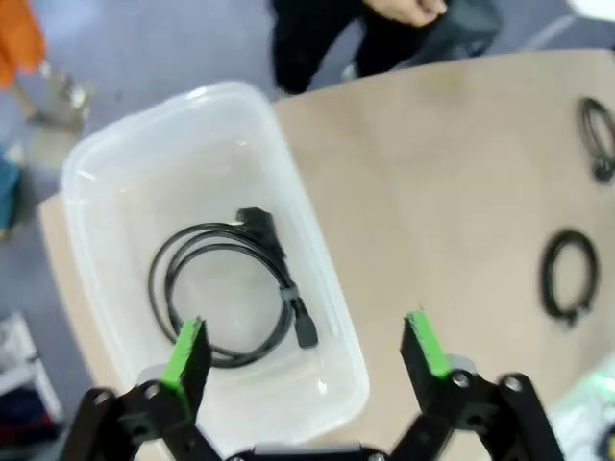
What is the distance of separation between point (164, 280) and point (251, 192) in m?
0.139

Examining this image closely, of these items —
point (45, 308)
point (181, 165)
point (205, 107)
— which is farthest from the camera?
point (45, 308)

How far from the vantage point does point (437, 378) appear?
0.099 metres

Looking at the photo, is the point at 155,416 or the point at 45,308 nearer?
the point at 155,416

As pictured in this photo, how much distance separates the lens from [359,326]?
1.346ft

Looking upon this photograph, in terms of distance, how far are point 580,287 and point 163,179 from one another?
25.63 inches

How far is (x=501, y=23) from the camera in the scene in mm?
1017

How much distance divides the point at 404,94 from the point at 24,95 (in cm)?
149.7

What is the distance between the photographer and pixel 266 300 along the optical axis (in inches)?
15.45

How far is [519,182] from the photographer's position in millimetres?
447

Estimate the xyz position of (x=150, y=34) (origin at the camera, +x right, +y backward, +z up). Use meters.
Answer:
(-0.703, -1.272, 0.907)

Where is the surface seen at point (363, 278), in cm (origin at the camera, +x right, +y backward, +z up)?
(6.8, -41.3, -5.0)

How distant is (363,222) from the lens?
1.367ft

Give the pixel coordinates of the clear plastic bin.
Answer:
(317, 250)

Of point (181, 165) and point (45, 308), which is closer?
point (181, 165)

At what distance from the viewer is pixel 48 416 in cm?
108.5

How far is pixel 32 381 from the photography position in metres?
1.097

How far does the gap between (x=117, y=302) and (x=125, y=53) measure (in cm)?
143.9
